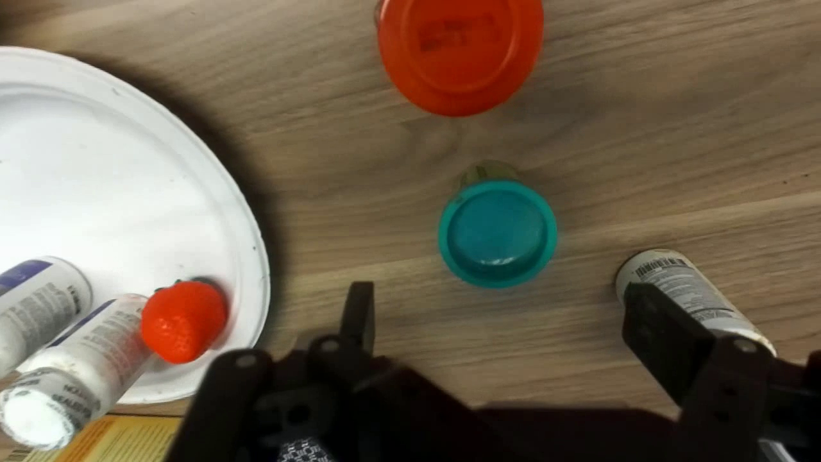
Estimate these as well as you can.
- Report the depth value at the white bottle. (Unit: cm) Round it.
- The depth is 22 cm.
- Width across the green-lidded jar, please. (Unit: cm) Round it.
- I'd put it at 5 cm.
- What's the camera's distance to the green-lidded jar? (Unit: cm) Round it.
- Around 21 cm.
